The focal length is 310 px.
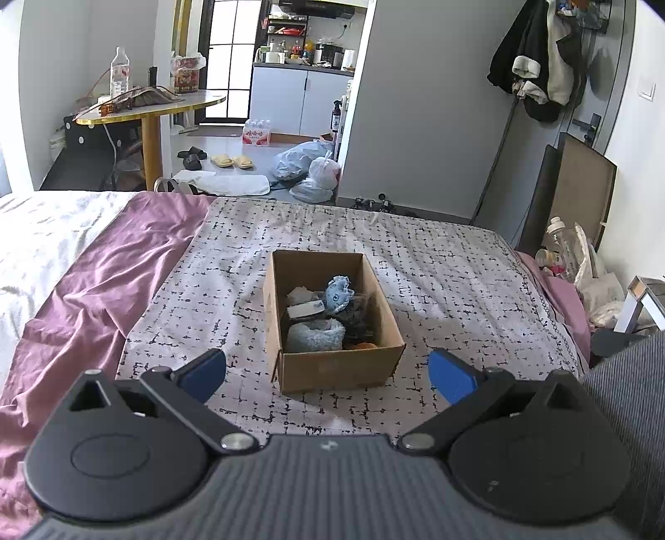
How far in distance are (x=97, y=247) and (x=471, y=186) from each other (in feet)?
6.30

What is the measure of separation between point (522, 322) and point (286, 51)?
2.97m

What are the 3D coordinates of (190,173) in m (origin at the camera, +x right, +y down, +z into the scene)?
(-0.954, -0.729, 1.910)

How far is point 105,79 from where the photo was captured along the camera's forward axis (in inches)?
42.92

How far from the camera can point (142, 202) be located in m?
0.73

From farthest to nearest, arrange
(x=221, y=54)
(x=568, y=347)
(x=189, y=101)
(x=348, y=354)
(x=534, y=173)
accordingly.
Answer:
(x=221, y=54) > (x=534, y=173) > (x=189, y=101) > (x=568, y=347) > (x=348, y=354)

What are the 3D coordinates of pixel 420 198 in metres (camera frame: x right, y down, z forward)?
(0.565, -0.493, 1.814)

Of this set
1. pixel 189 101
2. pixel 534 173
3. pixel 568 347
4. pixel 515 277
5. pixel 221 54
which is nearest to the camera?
pixel 568 347

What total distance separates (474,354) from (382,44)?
151.0 cm

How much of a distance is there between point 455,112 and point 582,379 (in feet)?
4.99

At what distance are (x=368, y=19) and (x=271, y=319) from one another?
1674mm

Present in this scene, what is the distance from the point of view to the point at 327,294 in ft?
1.49

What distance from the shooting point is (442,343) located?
502 mm

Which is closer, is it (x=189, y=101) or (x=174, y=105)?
(x=174, y=105)

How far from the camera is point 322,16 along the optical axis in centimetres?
217.7

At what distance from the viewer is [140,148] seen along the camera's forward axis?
1.37 metres

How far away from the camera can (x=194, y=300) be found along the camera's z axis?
0.50m

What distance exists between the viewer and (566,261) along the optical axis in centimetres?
80.4

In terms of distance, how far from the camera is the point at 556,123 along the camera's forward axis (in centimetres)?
106.2

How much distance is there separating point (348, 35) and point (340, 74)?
1.962 feet

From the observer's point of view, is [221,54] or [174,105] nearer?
[174,105]

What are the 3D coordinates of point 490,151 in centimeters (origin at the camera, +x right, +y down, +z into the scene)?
(98.4, -76.9, 158.9)

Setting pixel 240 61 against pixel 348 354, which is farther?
pixel 240 61
